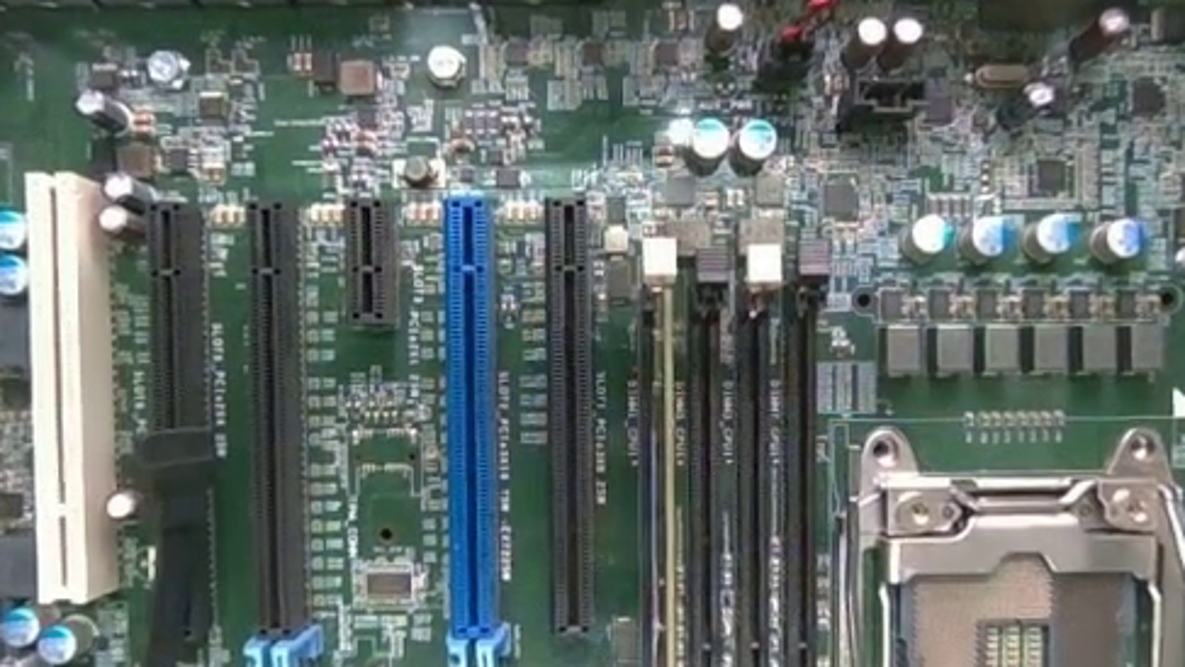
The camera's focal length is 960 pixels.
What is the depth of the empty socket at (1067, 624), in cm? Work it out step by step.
Physical span: about 6.6 cm
Edge pixels: (881, 620), (1183, 628)
Span in pixels = sqrt((1183 - 881)^2 + (628 - 620)^2) = 302 px
Distance from the camera = focal length * physical span / span in pixels = 960 * 6.6 / 302 = 21.0 cm
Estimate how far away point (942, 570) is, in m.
0.20
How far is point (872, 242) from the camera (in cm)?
20.4
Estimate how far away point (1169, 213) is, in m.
0.20
